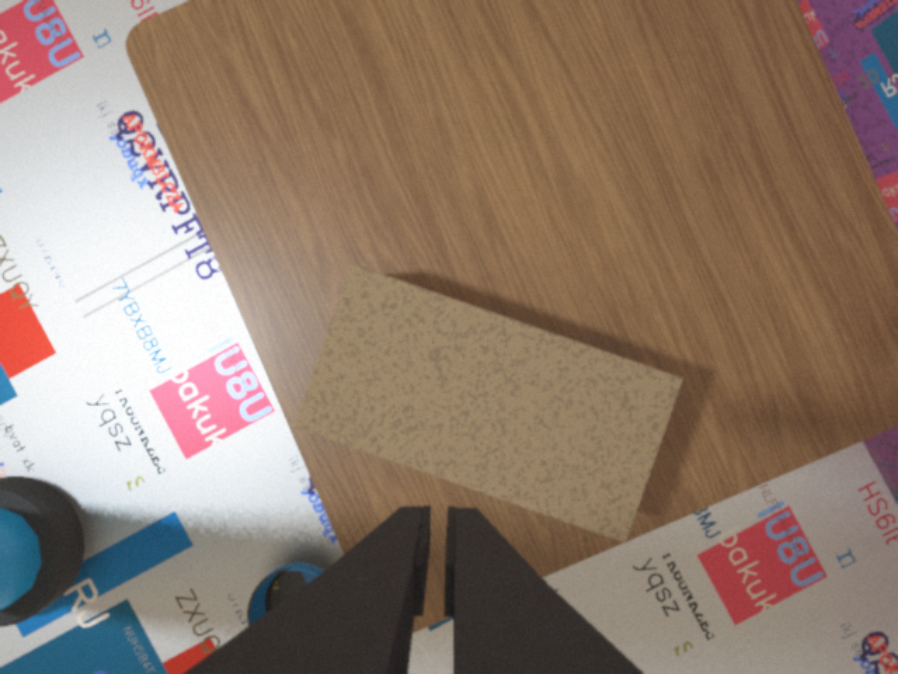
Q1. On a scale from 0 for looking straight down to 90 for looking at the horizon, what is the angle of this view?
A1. 1°

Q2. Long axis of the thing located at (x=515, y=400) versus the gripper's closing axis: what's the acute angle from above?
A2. 18°

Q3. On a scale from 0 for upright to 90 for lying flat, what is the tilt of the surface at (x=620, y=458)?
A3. 90°

